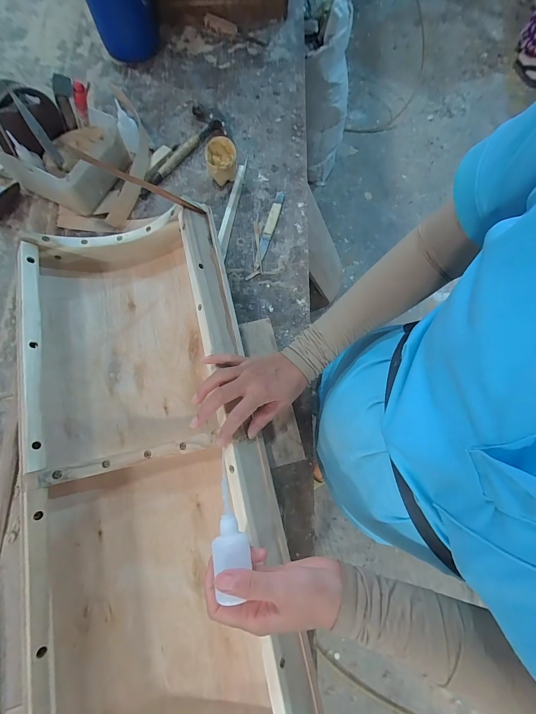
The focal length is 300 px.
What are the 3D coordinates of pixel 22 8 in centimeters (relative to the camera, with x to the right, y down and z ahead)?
(-55.9, -79.5, 67.4)

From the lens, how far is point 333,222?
1.545m

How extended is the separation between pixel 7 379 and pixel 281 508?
475 millimetres

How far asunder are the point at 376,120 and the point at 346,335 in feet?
6.461

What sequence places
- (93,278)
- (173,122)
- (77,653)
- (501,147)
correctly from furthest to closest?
(173,122), (93,278), (77,653), (501,147)

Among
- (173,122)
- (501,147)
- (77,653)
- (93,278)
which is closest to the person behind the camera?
(501,147)

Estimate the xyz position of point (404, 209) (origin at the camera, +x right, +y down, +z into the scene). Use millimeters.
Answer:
(734, -794, 1588)

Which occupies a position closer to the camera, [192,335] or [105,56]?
[192,335]

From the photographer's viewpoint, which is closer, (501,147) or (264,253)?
(501,147)

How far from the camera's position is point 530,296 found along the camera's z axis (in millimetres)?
162

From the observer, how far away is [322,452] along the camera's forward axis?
381mm

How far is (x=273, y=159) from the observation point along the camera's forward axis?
0.598 meters

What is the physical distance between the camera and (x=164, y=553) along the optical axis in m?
0.401

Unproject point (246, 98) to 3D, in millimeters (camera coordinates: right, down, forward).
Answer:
(-46, -554, 633)

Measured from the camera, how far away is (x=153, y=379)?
462 millimetres

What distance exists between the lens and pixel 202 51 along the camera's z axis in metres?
0.668

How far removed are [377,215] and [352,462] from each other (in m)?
1.597

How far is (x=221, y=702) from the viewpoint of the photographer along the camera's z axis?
35.6 cm

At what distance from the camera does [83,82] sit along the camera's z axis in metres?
0.639

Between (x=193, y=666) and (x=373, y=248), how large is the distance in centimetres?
161.0

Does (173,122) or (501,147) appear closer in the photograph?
(501,147)

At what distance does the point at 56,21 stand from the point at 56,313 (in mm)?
743

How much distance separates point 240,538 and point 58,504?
0.275 meters
